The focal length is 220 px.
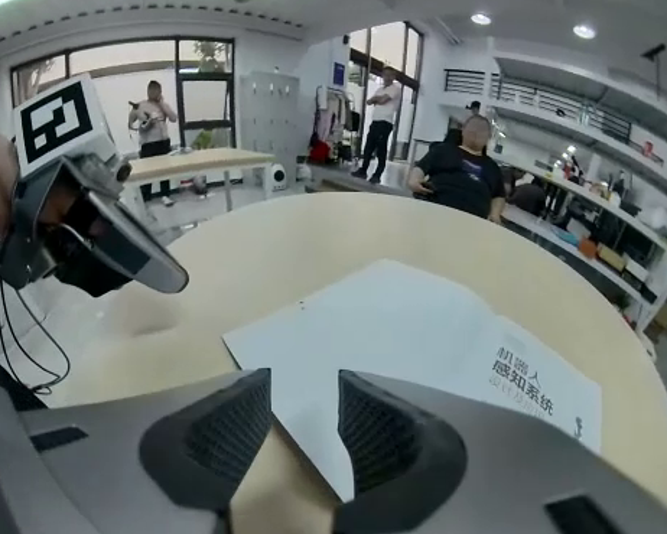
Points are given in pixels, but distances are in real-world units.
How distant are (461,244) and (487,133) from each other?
136.8 cm

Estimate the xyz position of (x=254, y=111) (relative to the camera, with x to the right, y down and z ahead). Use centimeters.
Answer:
(-111.7, -235.0, 272.0)

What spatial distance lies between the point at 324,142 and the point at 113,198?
454.0 cm

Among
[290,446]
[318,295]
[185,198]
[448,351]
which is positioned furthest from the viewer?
[185,198]

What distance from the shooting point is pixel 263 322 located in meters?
0.213

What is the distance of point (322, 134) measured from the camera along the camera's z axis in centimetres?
392.7

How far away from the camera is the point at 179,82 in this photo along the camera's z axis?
7.343 feet

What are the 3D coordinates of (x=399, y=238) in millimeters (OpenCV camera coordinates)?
(131, -55, 429)

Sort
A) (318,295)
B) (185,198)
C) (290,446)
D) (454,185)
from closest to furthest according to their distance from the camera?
(290,446)
(318,295)
(454,185)
(185,198)

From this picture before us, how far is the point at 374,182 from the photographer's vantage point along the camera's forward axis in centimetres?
320.0

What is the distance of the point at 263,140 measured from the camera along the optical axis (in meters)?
3.061

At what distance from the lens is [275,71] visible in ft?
8.704

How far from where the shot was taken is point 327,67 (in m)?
3.444

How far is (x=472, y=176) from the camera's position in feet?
4.190

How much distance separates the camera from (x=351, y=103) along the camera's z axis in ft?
12.822

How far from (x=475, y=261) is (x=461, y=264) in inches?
1.82

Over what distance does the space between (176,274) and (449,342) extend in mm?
273

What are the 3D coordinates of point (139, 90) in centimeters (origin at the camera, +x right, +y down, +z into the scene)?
(-285.8, -276.8, 197.0)

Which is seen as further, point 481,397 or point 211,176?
point 211,176

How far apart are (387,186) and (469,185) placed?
1.912 metres

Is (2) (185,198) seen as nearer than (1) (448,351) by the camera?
No

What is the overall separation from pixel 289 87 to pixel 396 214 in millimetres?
3664

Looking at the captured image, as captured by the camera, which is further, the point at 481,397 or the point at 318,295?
the point at 318,295
